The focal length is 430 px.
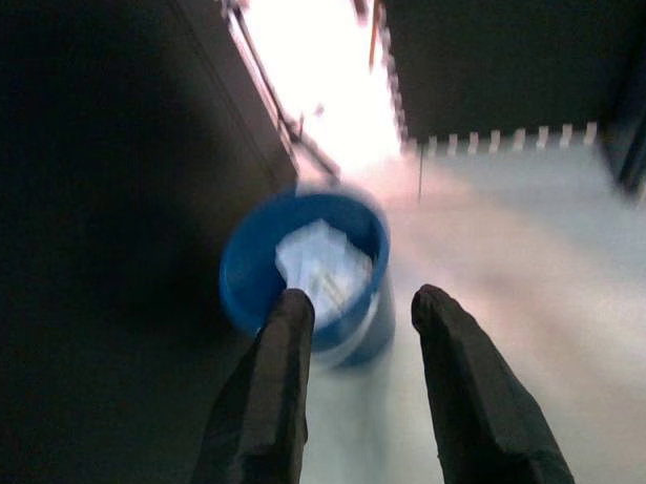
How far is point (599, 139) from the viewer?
0.97 meters

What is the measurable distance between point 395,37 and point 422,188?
331 millimetres

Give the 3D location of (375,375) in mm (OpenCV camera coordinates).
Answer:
(98, 250, 800)

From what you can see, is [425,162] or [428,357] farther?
[425,162]

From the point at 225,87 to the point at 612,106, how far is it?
84.0 centimetres

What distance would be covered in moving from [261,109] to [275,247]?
0.36 m

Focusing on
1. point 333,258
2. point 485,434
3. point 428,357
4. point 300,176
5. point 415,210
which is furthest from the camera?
point 300,176

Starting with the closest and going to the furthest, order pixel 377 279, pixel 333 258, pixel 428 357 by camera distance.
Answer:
pixel 428 357
pixel 377 279
pixel 333 258

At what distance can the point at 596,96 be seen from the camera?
919 mm

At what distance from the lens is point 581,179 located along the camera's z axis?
89.3 cm

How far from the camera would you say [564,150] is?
0.94 m

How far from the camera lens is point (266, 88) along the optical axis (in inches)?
41.33

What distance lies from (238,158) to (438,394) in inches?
33.78

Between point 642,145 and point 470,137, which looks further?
point 470,137

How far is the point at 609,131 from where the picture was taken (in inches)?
37.12

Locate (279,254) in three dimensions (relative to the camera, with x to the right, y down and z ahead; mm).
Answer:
(-85, 25, 846)

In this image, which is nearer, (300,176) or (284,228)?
(284,228)

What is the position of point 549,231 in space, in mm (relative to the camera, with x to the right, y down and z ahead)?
(453, -21, 845)

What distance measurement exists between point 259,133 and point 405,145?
0.37 m

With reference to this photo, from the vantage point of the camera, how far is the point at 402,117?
3.520 ft

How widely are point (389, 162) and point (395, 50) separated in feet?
0.87

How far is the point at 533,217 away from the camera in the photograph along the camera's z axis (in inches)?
34.20

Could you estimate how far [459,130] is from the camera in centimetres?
107.9
